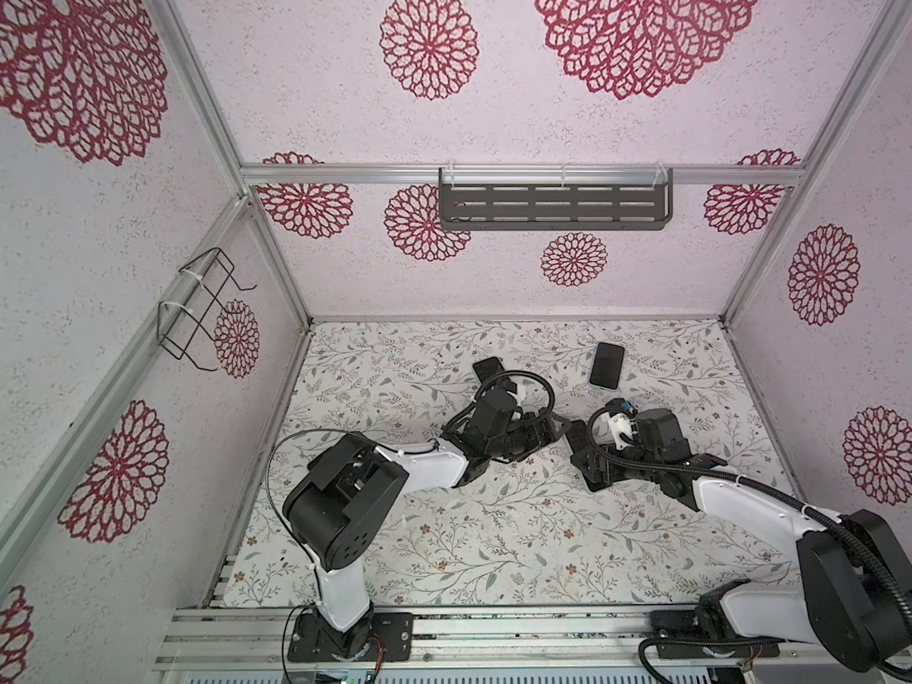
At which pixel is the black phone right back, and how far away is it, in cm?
(606, 370), 114.2 cm
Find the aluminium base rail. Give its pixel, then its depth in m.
(194, 636), 0.773 m
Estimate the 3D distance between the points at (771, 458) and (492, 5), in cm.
102.7
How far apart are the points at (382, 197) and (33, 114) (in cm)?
55.3
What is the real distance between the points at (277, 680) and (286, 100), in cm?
101.0
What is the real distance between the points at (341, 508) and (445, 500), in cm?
44.6
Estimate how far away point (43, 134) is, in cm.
54.9
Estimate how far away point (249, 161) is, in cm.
92.7
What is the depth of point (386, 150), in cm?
92.2
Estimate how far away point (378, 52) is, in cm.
78.1
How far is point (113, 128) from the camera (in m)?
0.648
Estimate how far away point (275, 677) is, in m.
0.724
